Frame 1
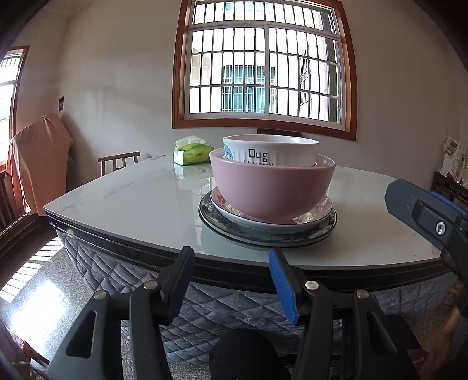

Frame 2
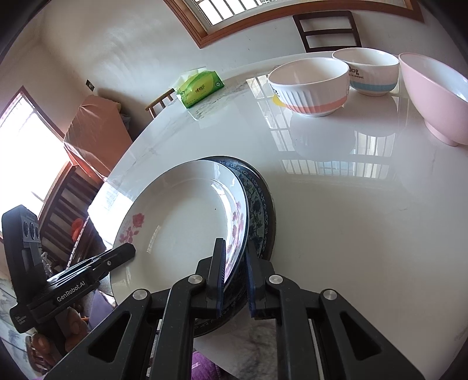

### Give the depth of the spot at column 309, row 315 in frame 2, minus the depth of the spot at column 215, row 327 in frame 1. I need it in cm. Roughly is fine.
-24 cm

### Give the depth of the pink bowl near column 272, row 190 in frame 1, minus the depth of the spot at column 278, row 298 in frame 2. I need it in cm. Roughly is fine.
8 cm

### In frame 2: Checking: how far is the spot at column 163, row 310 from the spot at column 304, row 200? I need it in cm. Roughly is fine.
14 cm

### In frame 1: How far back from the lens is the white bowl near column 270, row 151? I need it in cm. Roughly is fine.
16 cm

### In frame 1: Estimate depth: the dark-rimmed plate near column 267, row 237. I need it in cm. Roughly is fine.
18 cm

